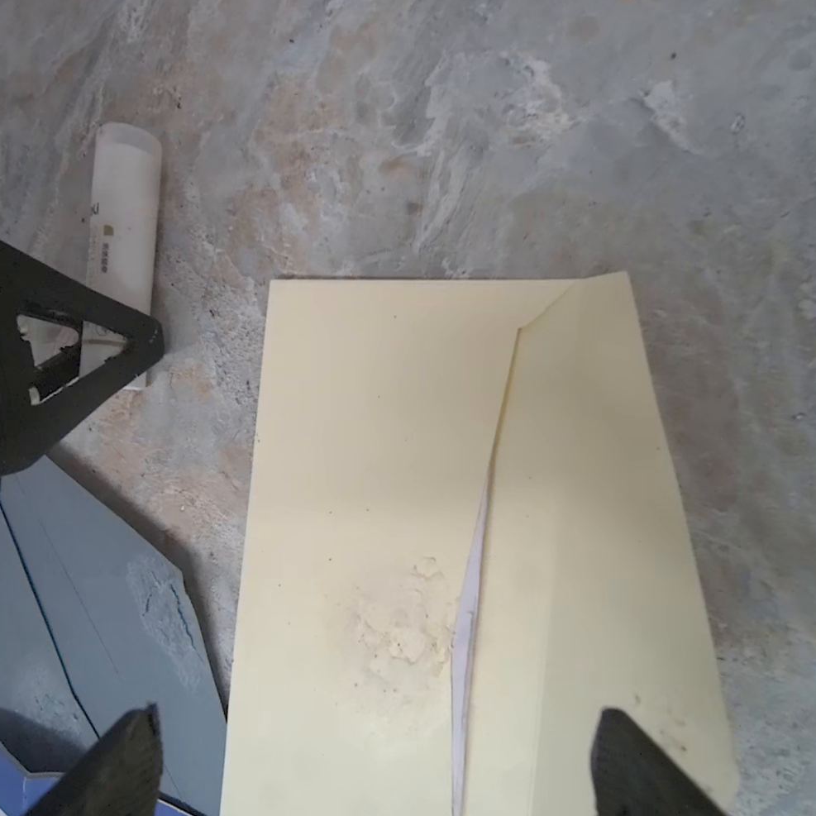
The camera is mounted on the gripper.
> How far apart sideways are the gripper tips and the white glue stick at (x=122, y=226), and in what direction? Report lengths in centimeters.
My estimate is 9.7 cm to the left.
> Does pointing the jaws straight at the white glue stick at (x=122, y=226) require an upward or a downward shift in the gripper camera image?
Head up to aim at the white glue stick at (x=122, y=226).
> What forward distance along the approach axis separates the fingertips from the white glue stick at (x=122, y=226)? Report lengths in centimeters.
I'd say 18.2 cm.
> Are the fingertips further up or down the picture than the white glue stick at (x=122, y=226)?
In the picture, the fingertips appear further down.
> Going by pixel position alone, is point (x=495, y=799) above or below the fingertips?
Point (x=495, y=799) appears below the fingertips in the frame.
